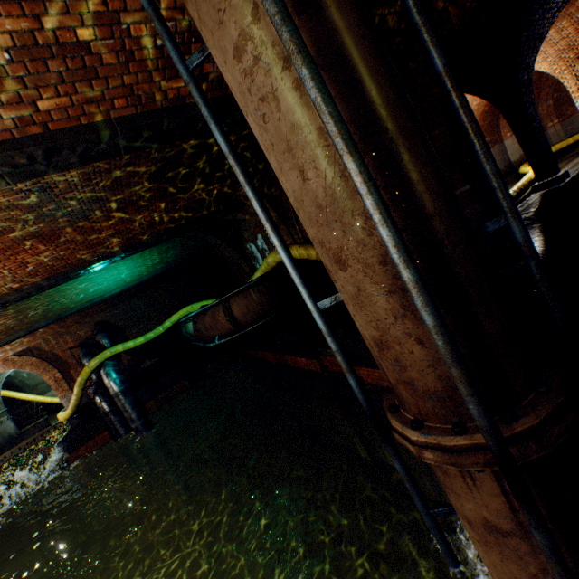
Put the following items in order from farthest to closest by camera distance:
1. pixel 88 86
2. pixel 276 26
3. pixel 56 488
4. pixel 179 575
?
pixel 56 488 > pixel 179 575 > pixel 88 86 > pixel 276 26

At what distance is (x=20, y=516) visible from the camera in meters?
11.8

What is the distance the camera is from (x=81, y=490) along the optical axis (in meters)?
12.5

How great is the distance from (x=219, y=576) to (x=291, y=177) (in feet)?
39.1

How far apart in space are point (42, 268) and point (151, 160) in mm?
3963

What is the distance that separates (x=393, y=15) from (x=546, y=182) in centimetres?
695

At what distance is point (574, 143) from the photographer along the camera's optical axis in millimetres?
17578

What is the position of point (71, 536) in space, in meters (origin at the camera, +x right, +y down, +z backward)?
(-9.31, 10.54, -12.34)

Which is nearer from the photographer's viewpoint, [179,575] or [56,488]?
[179,575]

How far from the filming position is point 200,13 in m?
1.85

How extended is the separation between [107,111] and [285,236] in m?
7.14

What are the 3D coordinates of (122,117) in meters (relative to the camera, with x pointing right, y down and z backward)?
(-1.97, -2.03, -3.42)

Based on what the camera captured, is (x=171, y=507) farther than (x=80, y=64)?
Yes

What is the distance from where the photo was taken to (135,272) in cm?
1168

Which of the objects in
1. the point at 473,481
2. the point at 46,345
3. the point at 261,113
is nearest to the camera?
the point at 261,113

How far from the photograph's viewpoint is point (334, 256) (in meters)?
1.95

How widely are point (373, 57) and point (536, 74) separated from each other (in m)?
22.9

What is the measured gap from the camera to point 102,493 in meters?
12.8

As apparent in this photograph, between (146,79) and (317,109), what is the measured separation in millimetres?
2907

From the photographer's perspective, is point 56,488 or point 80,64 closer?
point 80,64

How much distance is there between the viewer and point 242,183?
2326 millimetres

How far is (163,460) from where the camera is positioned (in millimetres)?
11359

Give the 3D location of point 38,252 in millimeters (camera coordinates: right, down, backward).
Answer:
(-5261, -768, -6066)
